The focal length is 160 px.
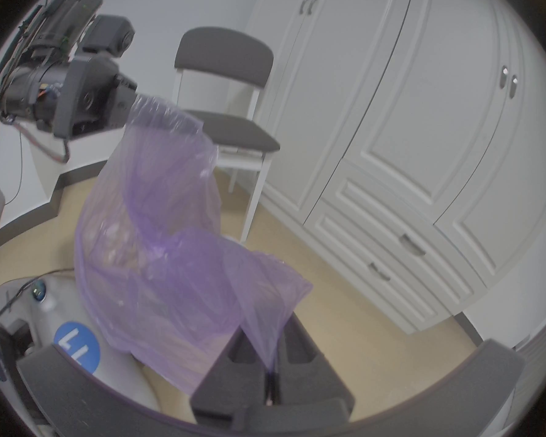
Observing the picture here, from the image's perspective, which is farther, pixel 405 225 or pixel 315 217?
pixel 315 217

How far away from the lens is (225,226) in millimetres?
729

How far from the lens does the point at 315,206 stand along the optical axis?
27.24 inches

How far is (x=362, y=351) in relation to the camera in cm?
45.0

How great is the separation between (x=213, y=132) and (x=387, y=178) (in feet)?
1.793

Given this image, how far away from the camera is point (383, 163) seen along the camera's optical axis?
456 millimetres

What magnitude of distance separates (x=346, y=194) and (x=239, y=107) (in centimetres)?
73.3

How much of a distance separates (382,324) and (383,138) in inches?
30.42

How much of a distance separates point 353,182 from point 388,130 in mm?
217

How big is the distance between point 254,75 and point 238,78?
6.6cm

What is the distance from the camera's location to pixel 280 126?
66.2 cm

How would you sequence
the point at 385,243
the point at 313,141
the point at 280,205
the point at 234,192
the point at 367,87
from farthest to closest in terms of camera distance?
the point at 234,192, the point at 280,205, the point at 313,141, the point at 385,243, the point at 367,87

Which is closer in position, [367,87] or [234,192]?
[367,87]

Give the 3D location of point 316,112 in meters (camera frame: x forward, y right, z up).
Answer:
(0.543, 0.171, 0.412)

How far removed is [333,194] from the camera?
613mm

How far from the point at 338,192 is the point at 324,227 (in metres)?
0.176

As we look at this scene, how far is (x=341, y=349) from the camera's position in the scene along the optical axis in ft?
1.468

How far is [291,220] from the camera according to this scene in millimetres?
817

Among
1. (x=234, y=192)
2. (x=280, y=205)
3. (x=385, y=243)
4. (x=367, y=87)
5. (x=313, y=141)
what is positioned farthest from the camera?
(x=234, y=192)

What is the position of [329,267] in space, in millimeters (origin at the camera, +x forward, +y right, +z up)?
(739, 279, -237)

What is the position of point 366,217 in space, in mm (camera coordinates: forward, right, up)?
(551, 351, 4)

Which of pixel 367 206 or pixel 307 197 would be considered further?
pixel 307 197

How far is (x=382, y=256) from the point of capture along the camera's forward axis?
549 mm
